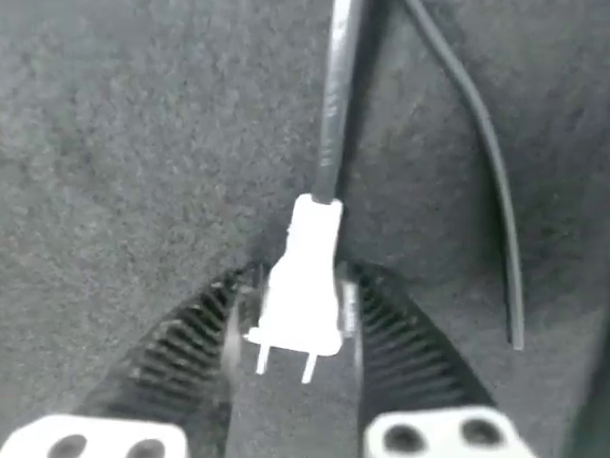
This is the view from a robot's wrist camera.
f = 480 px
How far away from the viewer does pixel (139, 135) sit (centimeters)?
Around 10.3 centimeters.
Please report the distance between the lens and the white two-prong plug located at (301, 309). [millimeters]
Around 119 millimeters.
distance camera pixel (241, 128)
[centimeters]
Around 10.1 centimeters.
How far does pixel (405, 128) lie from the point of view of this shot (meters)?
Around 0.099 meters.
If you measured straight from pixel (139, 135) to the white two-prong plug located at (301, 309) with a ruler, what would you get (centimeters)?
Around 5.5 centimeters.
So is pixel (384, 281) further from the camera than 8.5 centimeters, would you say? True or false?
True.
